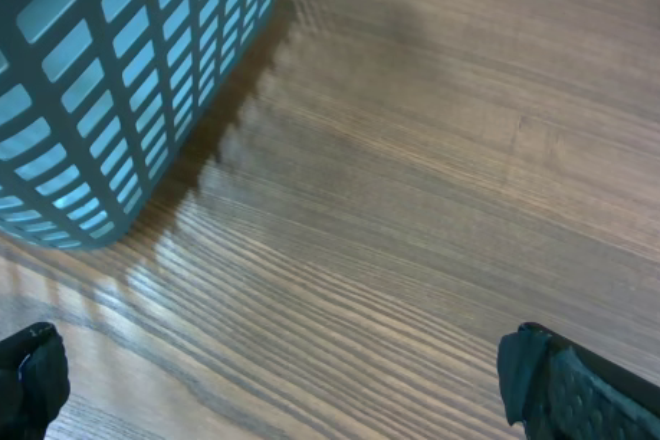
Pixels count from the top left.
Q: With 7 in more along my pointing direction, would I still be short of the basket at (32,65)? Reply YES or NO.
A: NO
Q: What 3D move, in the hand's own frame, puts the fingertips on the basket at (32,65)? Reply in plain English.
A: Shift 3.6 in left, 1.5 in up and 3.8 in forward.
